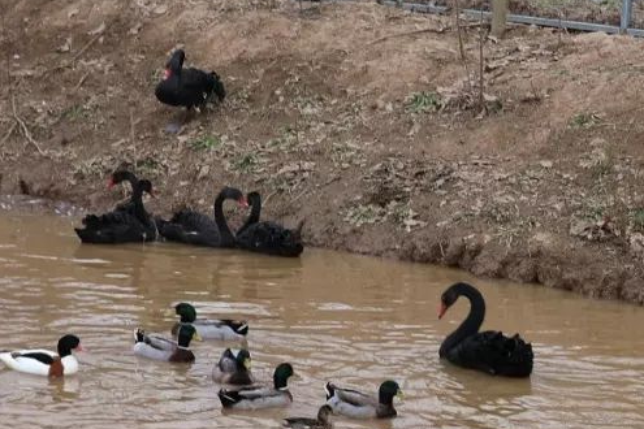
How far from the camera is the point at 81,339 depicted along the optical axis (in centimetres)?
1554

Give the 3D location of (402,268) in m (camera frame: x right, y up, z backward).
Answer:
(0.86, -0.57, -18.80)

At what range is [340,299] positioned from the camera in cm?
1736

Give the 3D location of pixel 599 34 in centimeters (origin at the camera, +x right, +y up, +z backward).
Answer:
(346, 225, -2216)

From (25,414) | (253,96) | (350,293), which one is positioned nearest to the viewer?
(25,414)

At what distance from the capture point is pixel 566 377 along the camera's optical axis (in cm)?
1488

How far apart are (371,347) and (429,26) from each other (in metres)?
8.36

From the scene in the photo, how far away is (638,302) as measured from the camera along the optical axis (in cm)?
1764

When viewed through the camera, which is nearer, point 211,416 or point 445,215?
point 211,416

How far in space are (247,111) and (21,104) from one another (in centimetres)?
327

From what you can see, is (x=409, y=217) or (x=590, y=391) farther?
(x=409, y=217)

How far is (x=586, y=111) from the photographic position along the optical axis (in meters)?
20.2

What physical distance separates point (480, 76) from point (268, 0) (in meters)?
5.06

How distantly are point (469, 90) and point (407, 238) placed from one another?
2605 mm

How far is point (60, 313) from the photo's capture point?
16.4 metres

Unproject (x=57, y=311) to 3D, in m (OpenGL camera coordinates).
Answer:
(-2.45, -0.90, -16.48)

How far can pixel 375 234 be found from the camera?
1950 centimetres

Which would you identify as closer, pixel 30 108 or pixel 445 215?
pixel 445 215

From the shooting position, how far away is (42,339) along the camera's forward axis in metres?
15.3

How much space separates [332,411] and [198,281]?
5190 mm

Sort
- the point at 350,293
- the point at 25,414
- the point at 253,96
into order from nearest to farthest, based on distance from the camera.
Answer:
the point at 25,414
the point at 350,293
the point at 253,96

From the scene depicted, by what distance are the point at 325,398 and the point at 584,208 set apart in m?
5.67

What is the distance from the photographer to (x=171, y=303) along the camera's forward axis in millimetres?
17195
